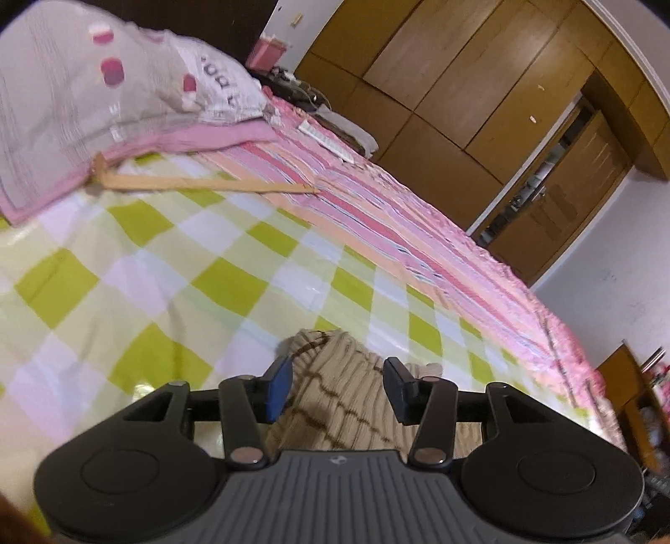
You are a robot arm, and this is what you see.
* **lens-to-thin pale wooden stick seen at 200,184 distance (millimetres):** 355
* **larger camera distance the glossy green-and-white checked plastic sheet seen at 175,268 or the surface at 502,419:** glossy green-and-white checked plastic sheet seen at 175,268
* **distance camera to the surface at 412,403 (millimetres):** 102
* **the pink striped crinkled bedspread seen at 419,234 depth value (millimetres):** 735
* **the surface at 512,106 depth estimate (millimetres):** 1611
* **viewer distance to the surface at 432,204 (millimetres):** 2121
